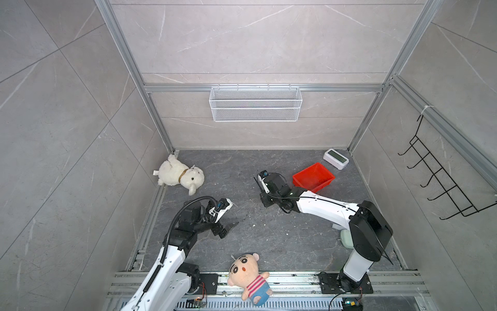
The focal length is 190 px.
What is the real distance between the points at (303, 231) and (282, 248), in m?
0.14
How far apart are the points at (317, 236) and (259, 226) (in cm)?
27.1
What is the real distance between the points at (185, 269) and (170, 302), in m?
0.13
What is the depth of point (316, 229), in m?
0.90
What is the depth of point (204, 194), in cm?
102.1
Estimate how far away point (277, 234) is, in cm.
88.3
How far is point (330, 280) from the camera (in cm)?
75.7
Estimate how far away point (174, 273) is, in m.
0.52
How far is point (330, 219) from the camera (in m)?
0.55
